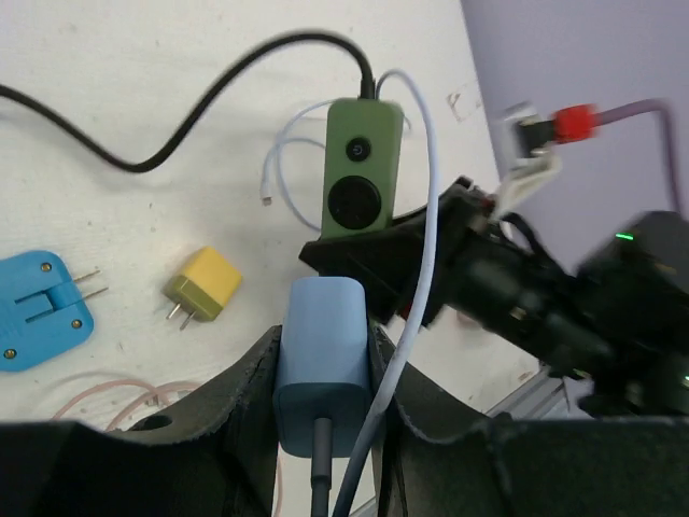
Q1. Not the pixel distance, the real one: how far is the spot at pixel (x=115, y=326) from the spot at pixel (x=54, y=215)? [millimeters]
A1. 84 mm

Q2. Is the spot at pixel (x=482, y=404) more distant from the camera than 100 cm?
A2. no

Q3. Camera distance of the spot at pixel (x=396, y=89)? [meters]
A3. 0.546 m

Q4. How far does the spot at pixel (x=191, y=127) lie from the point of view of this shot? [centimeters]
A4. 33.4 cm

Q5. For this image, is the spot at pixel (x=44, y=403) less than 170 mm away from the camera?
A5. no

